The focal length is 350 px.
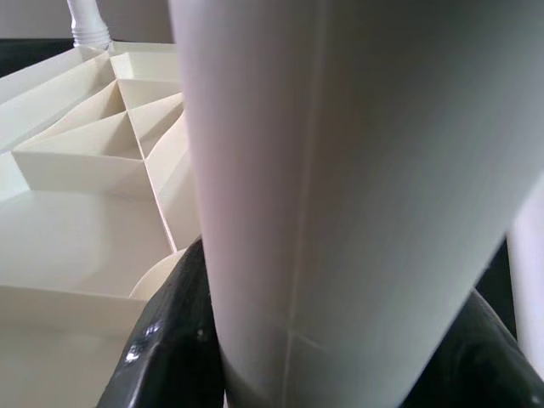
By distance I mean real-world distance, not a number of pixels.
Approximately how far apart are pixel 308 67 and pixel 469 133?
0.076ft

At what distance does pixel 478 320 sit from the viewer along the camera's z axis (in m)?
0.062

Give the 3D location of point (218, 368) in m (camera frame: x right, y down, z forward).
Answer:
(-0.010, 0.031, 0.062)

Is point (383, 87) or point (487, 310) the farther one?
point (487, 310)

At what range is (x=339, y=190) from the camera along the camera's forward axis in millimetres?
49

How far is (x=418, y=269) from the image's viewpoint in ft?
0.180

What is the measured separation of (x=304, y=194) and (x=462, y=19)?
0.092 ft

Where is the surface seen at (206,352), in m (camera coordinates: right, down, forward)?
(-0.011, 0.027, 0.060)

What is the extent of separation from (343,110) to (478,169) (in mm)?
21

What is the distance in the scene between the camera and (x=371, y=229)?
0.169 feet

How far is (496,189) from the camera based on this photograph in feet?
0.166

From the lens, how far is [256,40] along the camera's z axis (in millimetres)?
44

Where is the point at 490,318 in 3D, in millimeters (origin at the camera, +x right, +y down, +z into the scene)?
(40, 22, 63)

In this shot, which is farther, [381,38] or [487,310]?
[487,310]

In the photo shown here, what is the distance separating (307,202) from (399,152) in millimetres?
14

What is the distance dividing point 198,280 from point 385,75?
0.155 ft

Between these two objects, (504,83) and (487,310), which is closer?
(504,83)

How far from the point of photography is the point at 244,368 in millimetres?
60

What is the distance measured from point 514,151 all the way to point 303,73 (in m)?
0.032

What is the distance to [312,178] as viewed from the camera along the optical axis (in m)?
0.049

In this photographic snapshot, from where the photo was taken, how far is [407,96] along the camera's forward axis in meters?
0.043
